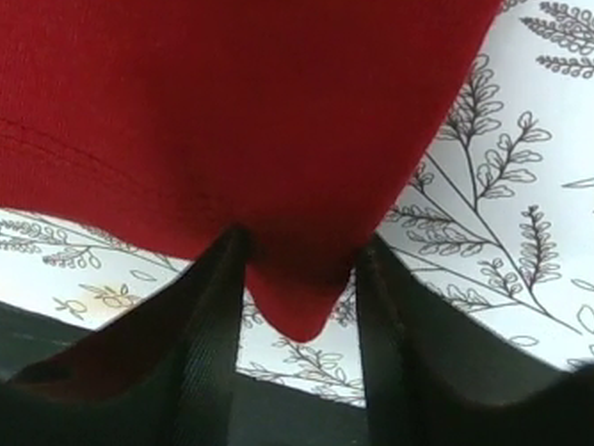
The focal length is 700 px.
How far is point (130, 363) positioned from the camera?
7.9cm

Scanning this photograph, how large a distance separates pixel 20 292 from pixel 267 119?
0.112 meters

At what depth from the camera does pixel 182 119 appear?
124mm

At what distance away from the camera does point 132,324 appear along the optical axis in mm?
93

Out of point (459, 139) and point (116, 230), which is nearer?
point (459, 139)

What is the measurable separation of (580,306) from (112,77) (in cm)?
11.0

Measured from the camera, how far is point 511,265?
149 mm

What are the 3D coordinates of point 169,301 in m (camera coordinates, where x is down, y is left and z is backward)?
(0.011, 0.018, -0.102)

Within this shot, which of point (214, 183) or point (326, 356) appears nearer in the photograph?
point (214, 183)

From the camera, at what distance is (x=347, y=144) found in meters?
0.120

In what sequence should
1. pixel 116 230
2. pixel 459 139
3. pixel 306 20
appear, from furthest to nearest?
pixel 116 230 → pixel 459 139 → pixel 306 20

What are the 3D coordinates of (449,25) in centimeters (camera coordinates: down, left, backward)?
(-2.9, -2.2, -10.0)

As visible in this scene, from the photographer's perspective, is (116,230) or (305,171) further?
(116,230)

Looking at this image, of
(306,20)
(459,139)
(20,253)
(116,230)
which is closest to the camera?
(306,20)

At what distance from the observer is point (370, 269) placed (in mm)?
118

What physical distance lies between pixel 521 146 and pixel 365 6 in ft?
0.137

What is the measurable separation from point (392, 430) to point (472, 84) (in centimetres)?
6.0

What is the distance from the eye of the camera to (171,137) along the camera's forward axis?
0.128 metres

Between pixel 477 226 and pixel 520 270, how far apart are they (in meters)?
0.017

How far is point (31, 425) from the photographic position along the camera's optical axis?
4.3cm

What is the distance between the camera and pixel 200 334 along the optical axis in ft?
0.297

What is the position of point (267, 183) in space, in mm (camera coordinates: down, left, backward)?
(-7, 5, -130)
